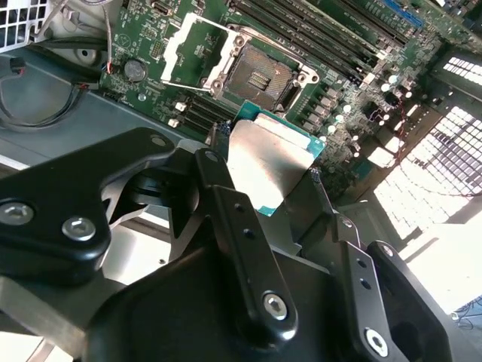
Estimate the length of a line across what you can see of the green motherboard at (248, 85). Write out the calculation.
Real size ≈ 32.0 cm
Edge pixels: (101, 85), (415, 85)
Size in the image = 415 − 101 = 314 px
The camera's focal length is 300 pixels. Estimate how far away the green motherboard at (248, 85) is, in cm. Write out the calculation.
Distance = focal length × real size ÷ size in the image = 300 × 32.0 ÷ 314 = 30.6 cm
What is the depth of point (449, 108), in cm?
27.5
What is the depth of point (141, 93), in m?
0.310
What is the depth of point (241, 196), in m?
0.092
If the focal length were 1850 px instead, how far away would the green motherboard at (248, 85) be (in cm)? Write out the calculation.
Distance = focal length × real size ÷ size in the image = 1850 × 32.0 ÷ 314 = 188.5 cm
